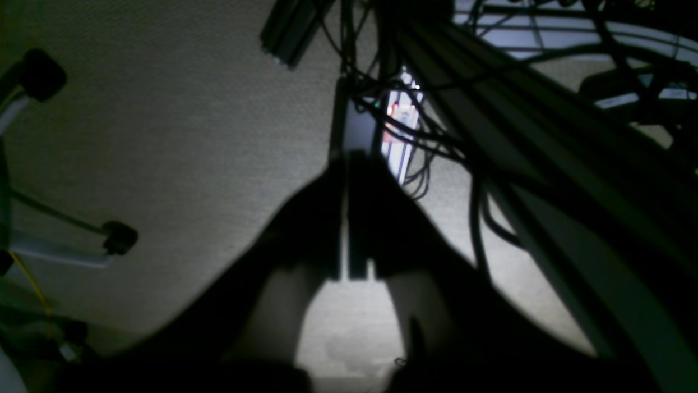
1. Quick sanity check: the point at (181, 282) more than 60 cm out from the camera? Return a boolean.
true
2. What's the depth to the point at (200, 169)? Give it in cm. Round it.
about 68 cm
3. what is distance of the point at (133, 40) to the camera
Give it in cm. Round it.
about 53 cm
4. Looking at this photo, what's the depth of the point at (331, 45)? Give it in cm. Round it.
about 52 cm
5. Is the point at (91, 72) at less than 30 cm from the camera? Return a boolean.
false
